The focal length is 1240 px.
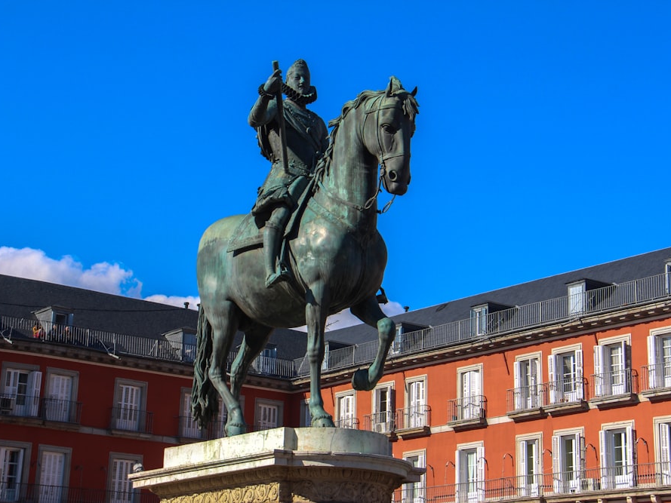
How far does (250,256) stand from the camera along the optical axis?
1295 cm

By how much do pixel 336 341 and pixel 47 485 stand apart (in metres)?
16.6

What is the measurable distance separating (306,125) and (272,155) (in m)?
0.51

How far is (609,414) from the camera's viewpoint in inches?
1954

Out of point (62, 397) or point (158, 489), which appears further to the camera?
point (62, 397)

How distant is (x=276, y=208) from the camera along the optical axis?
12666mm

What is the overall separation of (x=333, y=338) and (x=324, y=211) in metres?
56.9

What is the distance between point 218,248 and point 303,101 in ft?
6.11

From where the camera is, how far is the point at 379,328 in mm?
12264

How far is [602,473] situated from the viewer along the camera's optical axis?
4885cm

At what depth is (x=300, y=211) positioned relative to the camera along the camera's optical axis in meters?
12.6

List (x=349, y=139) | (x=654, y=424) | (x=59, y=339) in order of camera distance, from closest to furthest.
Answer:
(x=349, y=139) → (x=654, y=424) → (x=59, y=339)

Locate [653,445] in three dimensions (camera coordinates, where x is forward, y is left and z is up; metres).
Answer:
(47.68, -12.16, -7.42)

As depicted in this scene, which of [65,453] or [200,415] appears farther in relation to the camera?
[65,453]

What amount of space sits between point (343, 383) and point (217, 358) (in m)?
47.0

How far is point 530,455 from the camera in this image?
52821mm

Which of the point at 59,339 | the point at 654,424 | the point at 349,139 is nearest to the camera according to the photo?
the point at 349,139

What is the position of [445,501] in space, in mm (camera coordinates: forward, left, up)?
(54686, -4846, -11020)

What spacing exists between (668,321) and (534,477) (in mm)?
8738

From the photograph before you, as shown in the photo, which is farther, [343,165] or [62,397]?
[62,397]

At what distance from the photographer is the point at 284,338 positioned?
68534 millimetres

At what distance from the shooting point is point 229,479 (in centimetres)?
1213

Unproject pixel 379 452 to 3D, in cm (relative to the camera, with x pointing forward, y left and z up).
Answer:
(1182, -42, -192)
